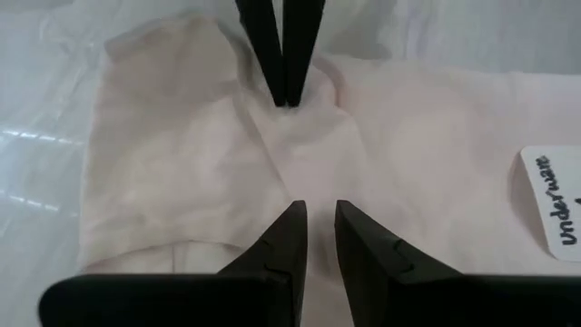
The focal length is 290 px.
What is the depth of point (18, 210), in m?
0.130
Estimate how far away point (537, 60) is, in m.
0.172
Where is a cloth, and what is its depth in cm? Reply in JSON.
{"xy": [406, 133], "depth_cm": 14.1}
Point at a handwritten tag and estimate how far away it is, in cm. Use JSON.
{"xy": [551, 162], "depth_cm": 12.9}
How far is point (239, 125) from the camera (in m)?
0.138
